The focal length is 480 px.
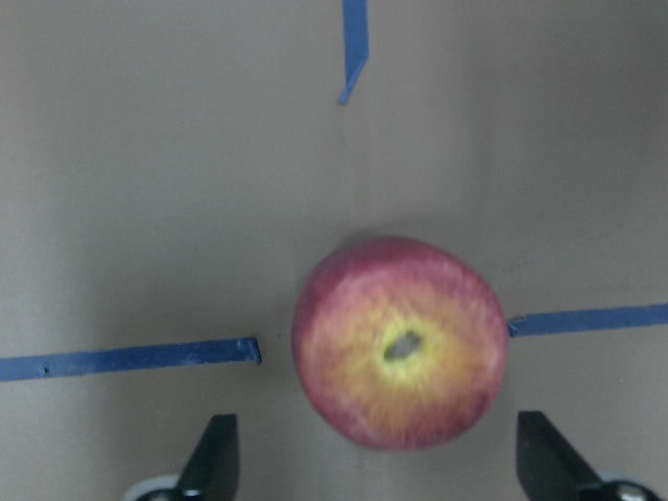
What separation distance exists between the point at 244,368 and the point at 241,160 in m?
0.088

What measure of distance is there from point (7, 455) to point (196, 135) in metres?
0.158

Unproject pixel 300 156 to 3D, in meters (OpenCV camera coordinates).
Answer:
(-0.015, -0.039, 0.198)

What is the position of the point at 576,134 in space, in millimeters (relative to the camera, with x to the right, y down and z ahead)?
(102, -50, 205)

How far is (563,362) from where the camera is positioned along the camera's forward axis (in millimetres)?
217

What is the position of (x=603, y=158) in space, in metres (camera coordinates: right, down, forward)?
(0.114, -0.040, 0.207)

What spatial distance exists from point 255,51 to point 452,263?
11.5 cm

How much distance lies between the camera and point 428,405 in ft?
0.482

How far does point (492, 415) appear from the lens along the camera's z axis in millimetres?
218

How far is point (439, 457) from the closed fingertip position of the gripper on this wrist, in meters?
0.077

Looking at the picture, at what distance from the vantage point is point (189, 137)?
194 millimetres

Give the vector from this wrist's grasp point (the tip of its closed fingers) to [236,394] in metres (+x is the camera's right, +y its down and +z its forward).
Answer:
(-0.056, 0.004, 0.048)

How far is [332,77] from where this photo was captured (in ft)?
0.639

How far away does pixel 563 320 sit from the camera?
215 millimetres

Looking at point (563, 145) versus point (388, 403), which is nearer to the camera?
point (388, 403)

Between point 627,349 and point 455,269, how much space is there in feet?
0.411

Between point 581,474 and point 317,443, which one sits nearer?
point 581,474

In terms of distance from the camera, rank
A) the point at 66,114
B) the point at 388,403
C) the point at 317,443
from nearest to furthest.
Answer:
the point at 388,403, the point at 66,114, the point at 317,443

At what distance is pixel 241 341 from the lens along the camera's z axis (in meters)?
0.206

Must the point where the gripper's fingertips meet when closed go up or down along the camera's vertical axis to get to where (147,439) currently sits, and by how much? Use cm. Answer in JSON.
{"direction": "down", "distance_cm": 2.3}

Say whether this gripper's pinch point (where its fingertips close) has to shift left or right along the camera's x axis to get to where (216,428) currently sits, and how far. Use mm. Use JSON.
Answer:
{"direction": "left", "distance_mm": 46}

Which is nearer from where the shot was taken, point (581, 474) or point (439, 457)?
point (581, 474)

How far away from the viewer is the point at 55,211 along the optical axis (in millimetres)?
194

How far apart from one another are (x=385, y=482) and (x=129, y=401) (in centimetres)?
11.8

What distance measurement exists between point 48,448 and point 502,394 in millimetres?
199

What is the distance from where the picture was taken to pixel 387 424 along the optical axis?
0.147m

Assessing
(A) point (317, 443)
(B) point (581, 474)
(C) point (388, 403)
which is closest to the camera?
(B) point (581, 474)
